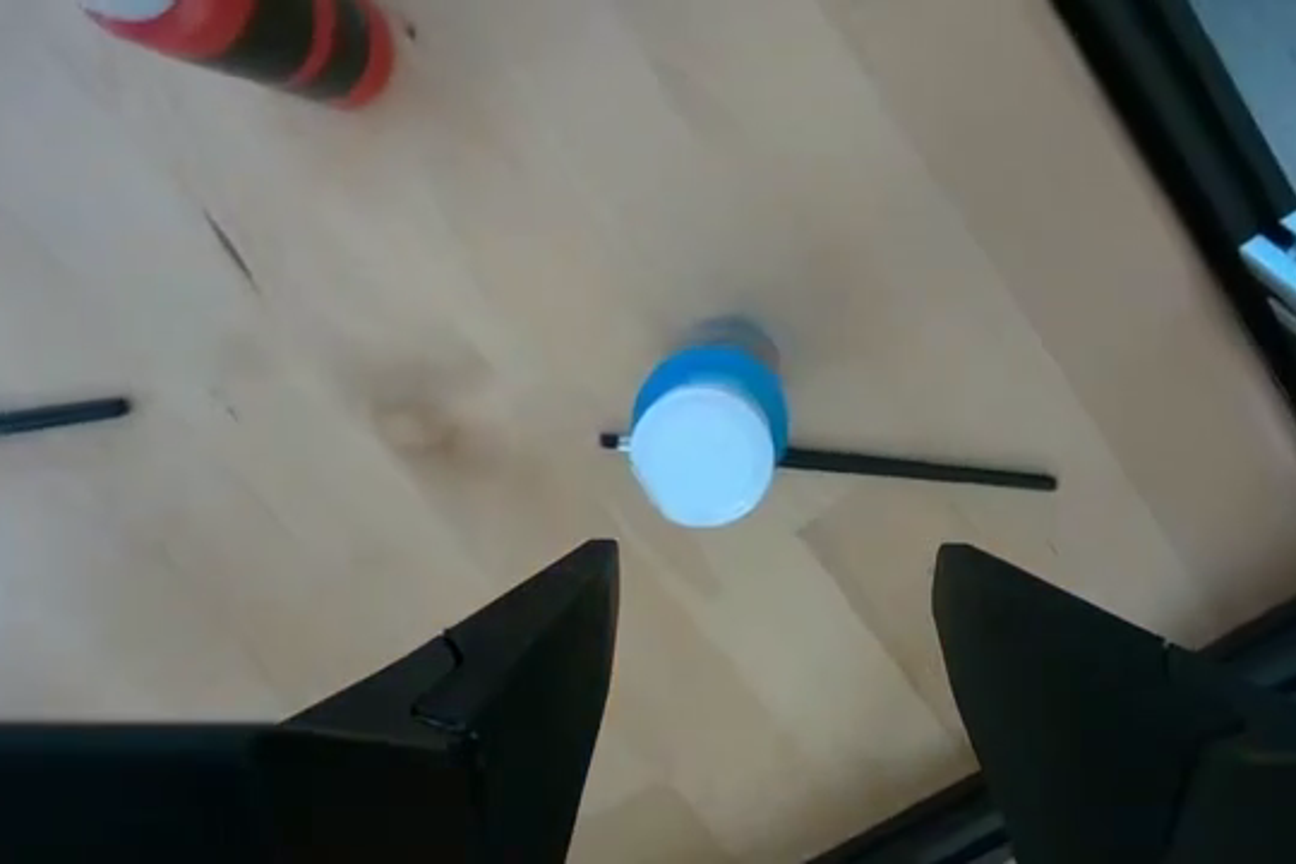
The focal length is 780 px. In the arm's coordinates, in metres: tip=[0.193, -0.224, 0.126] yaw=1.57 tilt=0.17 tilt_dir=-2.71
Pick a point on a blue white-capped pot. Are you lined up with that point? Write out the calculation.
Blue white-capped pot: pixel (709, 445)
Spot straight below the gripper: (772, 505)
Gap right in the image ≈ -0.011 m
Gap up in the image ≈ 0.011 m
Image right, in the arm's axes = (cos(yaw), sin(yaw)) = (cos(1.57), sin(1.57)) = (0.001, 1.000)
Image up, in the arm's axes = (-sin(yaw), cos(yaw)) = (-1.000, 0.001)
Move = gap right * image right + gap up * image up = -0.011 * (0.001, 1.000) + 0.011 * (-1.000, 0.001) = (-0.011, -0.011) m
Target = tip + move = (0.193, -0.224) + (-0.011, -0.011) = (0.182, -0.235) m
Length of the move = sqrt((-0.011)^2 + (-0.011)^2) = 0.016 m
Lined up (within 0.02 m)? 0.016 < 0.02, so yes
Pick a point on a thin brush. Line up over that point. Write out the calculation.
Thin brush: pixel (913, 471)
Spot straight below the gripper: (772, 505)
Gap right in the image ≈ 0.045 m
Gap up in the image ≈ -0.017 m, after correcting for the viewing angle (in raw pixels, the point is above the landing spot)
Image right, in the arm's axes = (cos(yaw), sin(yaw)) = (cos(1.57), sin(1.57)) = (0.001, 1.000)
Image up, in the arm's axes = (-sin(yaw), cos(yaw)) = (-1.000, 0.001)
Move = gap right * image right + gap up * image up = 0.045 * (0.001, 1.000) + (-0.017) * (-1.000, 0.001) = (0.017, 0.045) m
Target = tip + move = (0.193, -0.224) + (0.017, 0.045) = (0.210, -0.179) m
Length of the move = sqrt(0.017^2 + 0.045^2) = 0.048 m
Lined up before the move (within 0.02 m)? 0.048 >= 0.02, so no
